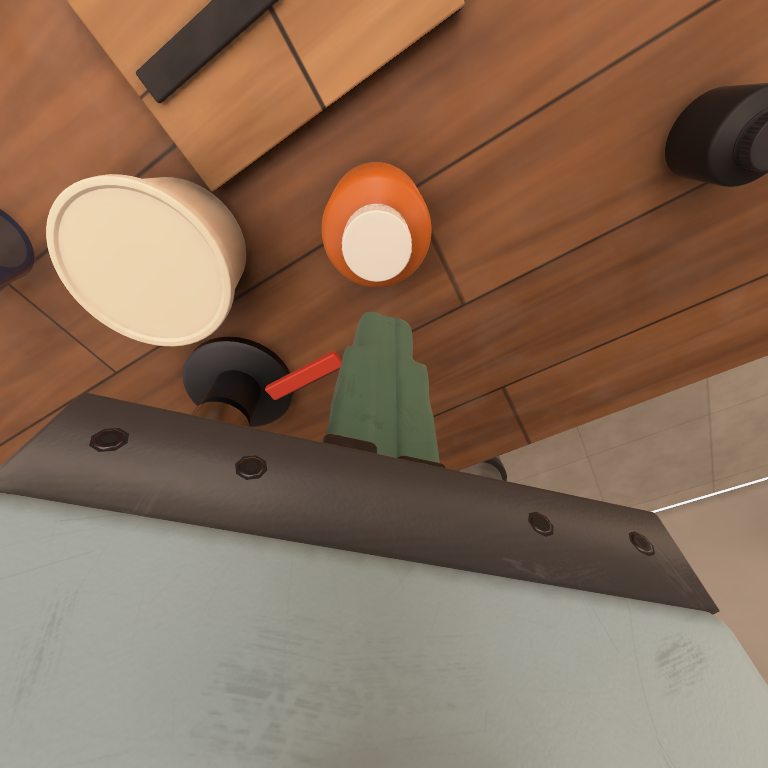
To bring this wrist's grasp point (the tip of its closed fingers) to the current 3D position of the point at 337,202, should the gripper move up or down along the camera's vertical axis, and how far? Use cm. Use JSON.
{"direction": "up", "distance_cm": 10.4}

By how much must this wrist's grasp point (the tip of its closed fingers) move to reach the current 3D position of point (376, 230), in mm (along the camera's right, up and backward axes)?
(-4, 78, -85)

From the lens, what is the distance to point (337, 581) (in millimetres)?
48

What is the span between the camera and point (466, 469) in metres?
0.752

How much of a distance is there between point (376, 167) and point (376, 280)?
0.084 meters

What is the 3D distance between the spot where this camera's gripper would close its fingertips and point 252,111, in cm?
23.3

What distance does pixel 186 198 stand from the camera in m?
0.267

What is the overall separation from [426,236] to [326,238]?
0.072 m

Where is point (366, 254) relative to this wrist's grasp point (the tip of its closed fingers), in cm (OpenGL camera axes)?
(-1.0, 6.6, -9.4)

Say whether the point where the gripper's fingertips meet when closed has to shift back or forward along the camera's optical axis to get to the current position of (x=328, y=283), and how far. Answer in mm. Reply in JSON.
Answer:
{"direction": "forward", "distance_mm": 210}

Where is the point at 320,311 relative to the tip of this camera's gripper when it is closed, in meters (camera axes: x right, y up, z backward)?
(-0.063, 0.055, -0.227)

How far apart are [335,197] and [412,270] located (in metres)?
0.074

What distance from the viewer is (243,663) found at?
1.52 inches

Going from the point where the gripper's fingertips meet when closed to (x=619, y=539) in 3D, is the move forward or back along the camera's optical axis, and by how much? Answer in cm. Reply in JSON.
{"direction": "back", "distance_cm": 8.3}

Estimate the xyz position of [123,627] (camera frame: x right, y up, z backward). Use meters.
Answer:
(-0.027, -0.025, -0.038)

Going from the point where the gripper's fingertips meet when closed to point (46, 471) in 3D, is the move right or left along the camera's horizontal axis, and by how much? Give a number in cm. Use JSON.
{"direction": "left", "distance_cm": 4.3}

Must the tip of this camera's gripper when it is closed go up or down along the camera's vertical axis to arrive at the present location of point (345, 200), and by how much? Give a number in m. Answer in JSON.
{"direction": "up", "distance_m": 0.105}

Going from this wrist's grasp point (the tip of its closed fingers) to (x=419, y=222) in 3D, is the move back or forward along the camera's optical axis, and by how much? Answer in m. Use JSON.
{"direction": "forward", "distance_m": 0.109}

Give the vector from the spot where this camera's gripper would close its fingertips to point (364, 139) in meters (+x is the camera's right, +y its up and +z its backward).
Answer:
(-0.014, 0.173, -0.142)

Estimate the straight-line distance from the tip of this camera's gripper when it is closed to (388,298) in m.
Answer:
0.230
